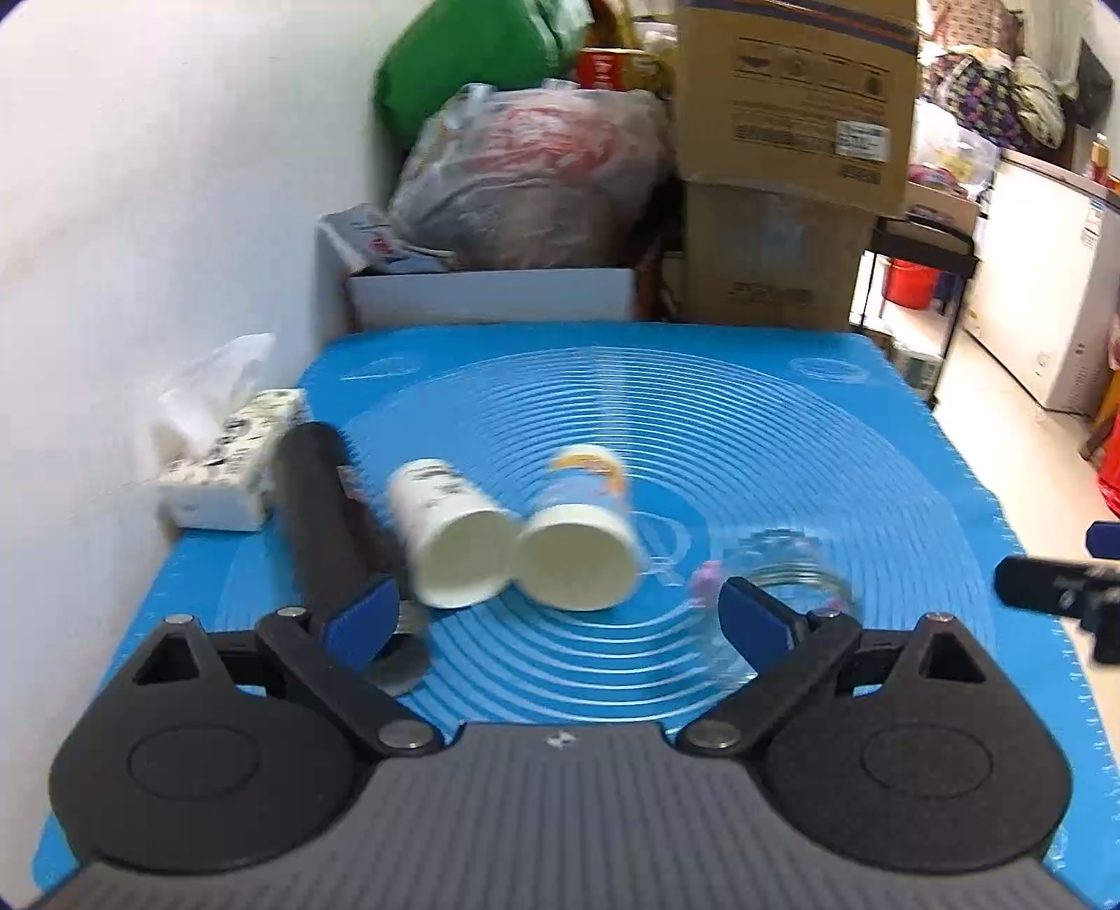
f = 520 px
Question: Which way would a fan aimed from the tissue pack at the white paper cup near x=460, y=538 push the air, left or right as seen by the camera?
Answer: right

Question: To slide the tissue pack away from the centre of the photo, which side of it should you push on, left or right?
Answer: right

